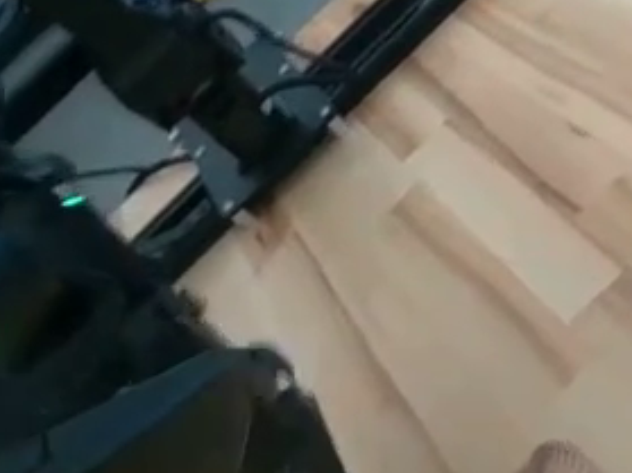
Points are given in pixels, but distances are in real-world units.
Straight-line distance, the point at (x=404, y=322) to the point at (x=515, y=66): twenty centimetres.
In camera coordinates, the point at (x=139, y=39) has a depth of fifty-two centimetres.
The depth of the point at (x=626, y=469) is thirty centimetres.
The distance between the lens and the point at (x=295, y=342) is fifty centimetres.
